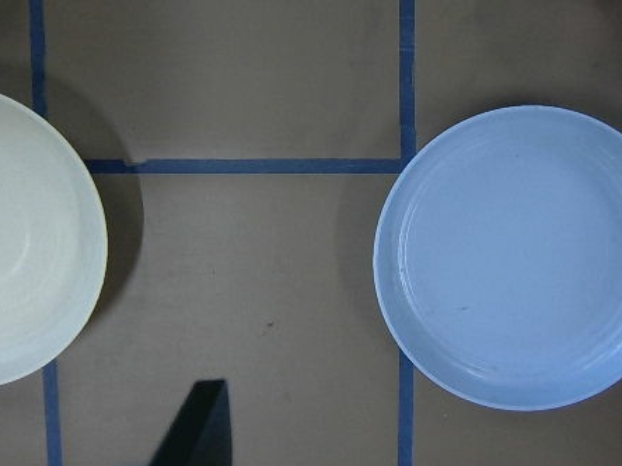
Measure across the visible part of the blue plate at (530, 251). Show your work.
Physical size: about 20.2 cm
Opposite edges: (528, 107), (528, 409)
Apparent size = 409 - 107 = 302 px
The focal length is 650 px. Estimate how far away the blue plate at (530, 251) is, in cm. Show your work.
Depth = focal length * physical size / apparent size = 650 * 20.2 / 302 = 43.5 cm
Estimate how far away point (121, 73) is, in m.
0.43
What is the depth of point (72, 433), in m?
0.45
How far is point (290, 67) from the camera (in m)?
0.43
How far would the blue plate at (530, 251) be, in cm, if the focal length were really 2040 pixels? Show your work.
Depth = focal length * physical size / apparent size = 2040 * 20.2 / 302 = 136.5 cm
